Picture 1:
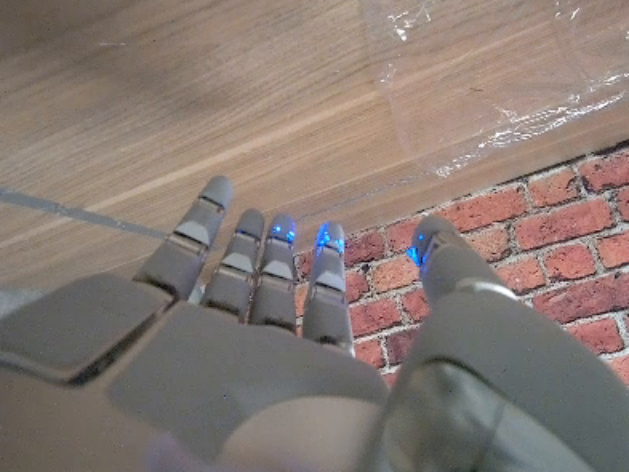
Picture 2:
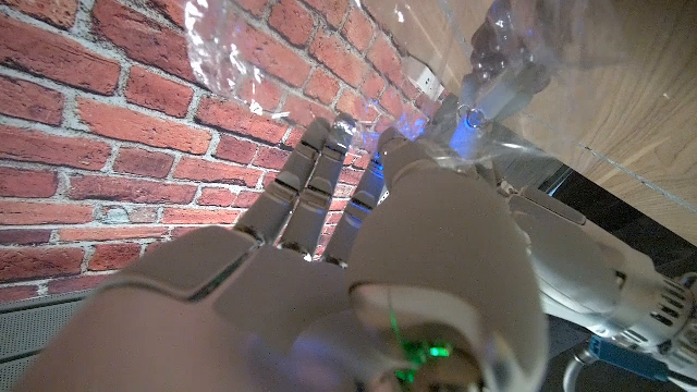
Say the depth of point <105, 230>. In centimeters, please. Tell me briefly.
Looking through the camera, point <105, 230> is about 51.2 centimetres away.
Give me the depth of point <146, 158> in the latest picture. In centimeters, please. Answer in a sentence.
The range from the camera to point <146, 158> in the latest picture is 45.6 centimetres.
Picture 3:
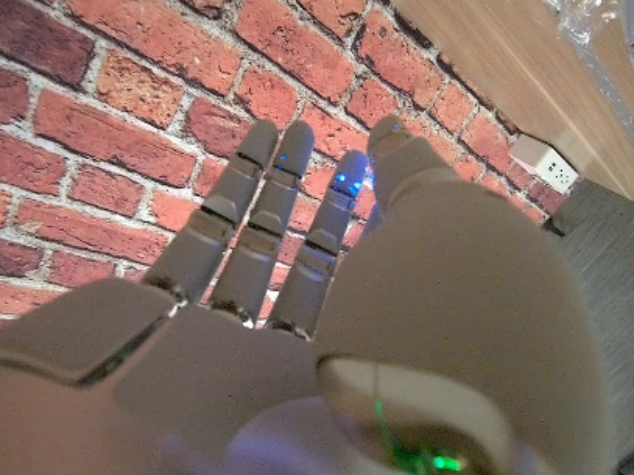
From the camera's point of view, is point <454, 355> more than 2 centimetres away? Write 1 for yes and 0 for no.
1
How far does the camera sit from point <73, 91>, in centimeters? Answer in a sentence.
The estimated depth of point <73, 91> from the camera is 39.5 centimetres.
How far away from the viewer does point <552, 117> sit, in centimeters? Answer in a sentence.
From where the picture was taken, point <552, 117> is about 49.9 centimetres away.
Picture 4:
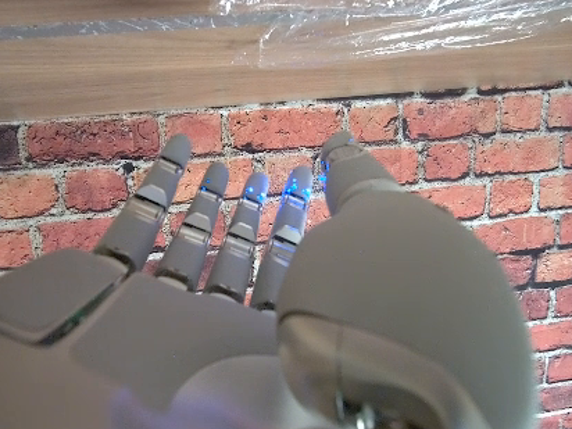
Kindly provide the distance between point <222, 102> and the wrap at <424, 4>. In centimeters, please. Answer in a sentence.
Point <222, 102> and the wrap at <424, 4> sit about 27.7 centimetres from each other.
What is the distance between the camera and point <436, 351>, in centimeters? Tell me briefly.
The z-distance from the camera to point <436, 351> is 4.6 centimetres.
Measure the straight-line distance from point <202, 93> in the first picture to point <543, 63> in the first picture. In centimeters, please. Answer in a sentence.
Point <202, 93> in the first picture and point <543, 63> in the first picture sit about 29.1 centimetres from each other.
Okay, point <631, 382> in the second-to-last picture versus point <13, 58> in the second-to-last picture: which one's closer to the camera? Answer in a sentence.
Between point <631, 382> in the second-to-last picture and point <13, 58> in the second-to-last picture, the one more in the foreground is point <13, 58> in the second-to-last picture.
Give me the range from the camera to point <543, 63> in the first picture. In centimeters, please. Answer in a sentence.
The image puts point <543, 63> in the first picture at a depth of 31.7 centimetres.
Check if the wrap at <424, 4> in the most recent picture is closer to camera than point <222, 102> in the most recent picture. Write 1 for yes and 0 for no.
1
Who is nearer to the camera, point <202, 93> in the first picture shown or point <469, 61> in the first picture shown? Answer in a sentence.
Of point <202, 93> in the first picture shown and point <469, 61> in the first picture shown, the one in front from the camera's view is point <202, 93> in the first picture shown.
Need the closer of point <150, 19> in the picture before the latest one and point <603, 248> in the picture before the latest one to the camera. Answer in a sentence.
Checking point <150, 19> in the picture before the latest one against point <603, 248> in the picture before the latest one, the one with less depth is point <150, 19> in the picture before the latest one.
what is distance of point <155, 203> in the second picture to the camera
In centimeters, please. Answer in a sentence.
Looking through the camera, point <155, 203> in the second picture is about 52.9 centimetres away.
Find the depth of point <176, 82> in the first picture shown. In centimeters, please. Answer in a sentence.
The image puts point <176, 82> in the first picture shown at a depth of 20.9 centimetres.
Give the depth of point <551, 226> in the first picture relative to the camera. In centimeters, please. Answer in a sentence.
The estimated depth of point <551, 226> in the first picture from the camera is 71.0 centimetres.
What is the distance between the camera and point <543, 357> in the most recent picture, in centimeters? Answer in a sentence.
Looking through the camera, point <543, 357> in the most recent picture is about 69.9 centimetres away.
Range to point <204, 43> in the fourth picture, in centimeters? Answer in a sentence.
The camera depth at point <204, 43> in the fourth picture is 25.3 centimetres.
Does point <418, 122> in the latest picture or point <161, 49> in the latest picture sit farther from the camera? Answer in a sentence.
Between point <161, 49> in the latest picture and point <418, 122> in the latest picture, the one that lies farther from the camera is point <418, 122> in the latest picture.
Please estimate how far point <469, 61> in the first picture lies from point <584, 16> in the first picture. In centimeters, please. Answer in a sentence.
Measured in 3D, the distance from point <469, 61> in the first picture to point <584, 16> in the first picture is 8.6 centimetres.
